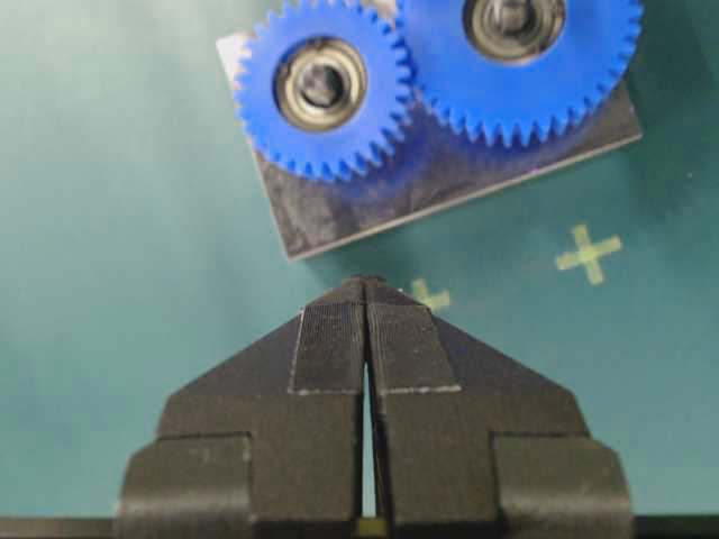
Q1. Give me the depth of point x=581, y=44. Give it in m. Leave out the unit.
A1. 0.235

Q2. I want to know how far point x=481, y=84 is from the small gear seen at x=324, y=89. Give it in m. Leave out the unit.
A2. 0.052

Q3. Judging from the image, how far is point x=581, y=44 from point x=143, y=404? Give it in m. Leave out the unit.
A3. 0.234

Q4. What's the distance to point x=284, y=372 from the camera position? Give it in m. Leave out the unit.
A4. 0.100

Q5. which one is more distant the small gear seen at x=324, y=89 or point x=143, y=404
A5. point x=143, y=404

